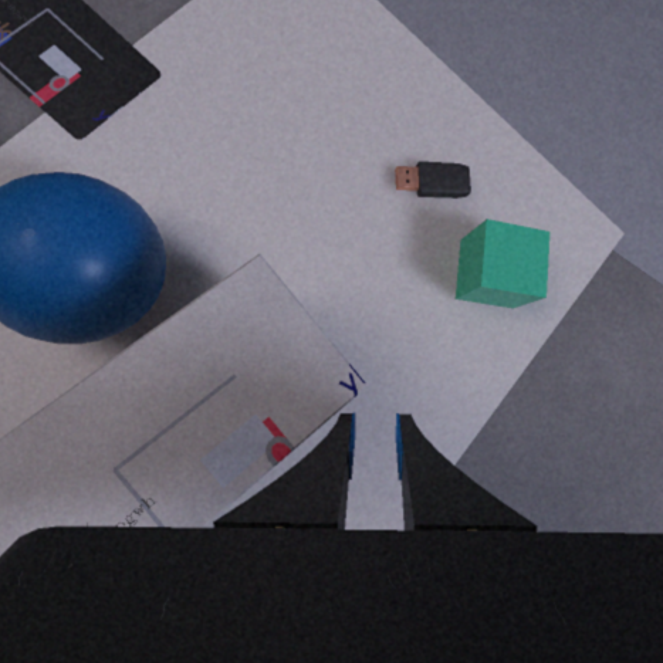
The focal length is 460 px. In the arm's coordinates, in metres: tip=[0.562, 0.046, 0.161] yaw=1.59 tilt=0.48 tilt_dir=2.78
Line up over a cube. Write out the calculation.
Cube: at (503, 264)
Where the gripper would land: (341, 409)
Gap right in the picture ≈ 0.072 m
Gap up in the picture ≈ 0.070 m
Picture right, in the arm's axes = (cos(yaw), sin(yaw)) = (cos(1.59), sin(1.59)) = (-0.019, 1.000)
Picture up, in the arm's axes = (-sin(yaw), cos(yaw)) = (-1.000, -0.019)
Move = gap right × picture right + gap up × picture up = 0.072 × (-0.019, 1.000) + 0.070 × (-1.000, -0.019) = (-0.071, 0.071) m
Goal = tip + move = (0.562, 0.046) + (-0.071, 0.071) = (0.491, 0.117) m
Length of the move = √((-0.071)² + 0.071²) = 0.100 m
Lined up before the move (within 0.02 m)? 0.100 ≥ 0.02, so no
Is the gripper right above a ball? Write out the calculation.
Ball: at (68, 257)
Where the gripper would land: (341, 409)
Gap right in the picture ≈ -0.100 m
Gap up in the picture ≈ 0.053 m
Picture right, in the arm's axes = (cos(yaw), sin(yaw)) = (cos(1.59), sin(1.59)) = (-0.019, 1.000)
Picture up, in the arm's axes = (-sin(yaw), cos(yaw)) = (-1.000, -0.019)
Move = gap right × picture right + gap up × picture up = -0.100 × (-0.019, 1.000) + 0.053 × (-1.000, -0.019) = (-0.051, -0.101) m
Goal = tip + move = (0.562, 0.046) + (-0.051, -0.101) = (0.511, -0.055) m
Length of the move = √((-0.051)² + (-0.101)²) = 0.113 m
Lined up (within 0.02 m)? 0.113 ≥ 0.02, so no
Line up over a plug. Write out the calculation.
Plug: at (435, 179)
Where the gripper would land: (341, 409)
Gap right in the picture ≈ 0.046 m
Gap up in the picture ≈ 0.122 m
Picture right, in the arm's axes = (cos(yaw), sin(yaw)) = (cos(1.59), sin(1.59)) = (-0.019, 1.000)
Picture up, in the arm's axes = (-sin(yaw), cos(yaw)) = (-1.000, -0.019)
Move = gap right × picture right + gap up × picture up = 0.046 × (-0.019, 1.000) + 0.122 × (-1.000, -0.019) = (-0.123, 0.044) m
Goal = tip + move = (0.562, 0.046) + (-0.123, 0.044) = (0.439, 0.090) m
Length of the move = √((-0.123)² + 0.044²) = 0.131 m
Lined up before the move (within 0.02 m)? 0.131 ≥ 0.02, so no
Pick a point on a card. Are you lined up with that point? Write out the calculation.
Card: at (58, 48)
Where the gripper would land: (341, 409)
Gap right in the picture ≈ -0.143 m
Gap up in the picture ≈ 0.172 m
Picture right, in the arm's axes = (cos(yaw), sin(yaw)) = (cos(1.59), sin(1.59)) = (-0.019, 1.000)
Picture up, in the arm's axes = (-sin(yaw), cos(yaw)) = (-1.000, -0.019)
Move = gap right × picture right + gap up × picture up = -0.143 × (-0.019, 1.000) + 0.172 × (-1.000, -0.019) = (-0.169, -0.146) m
Goal = tip + move = (0.562, 0.046) + (-0.169, -0.146) = (0.393, -0.100) m
Length of the move = √((-0.169)² + (-0.146)²) = 0.223 m
Lined up (within 0.02 m)? 0.223 ≥ 0.02, so no
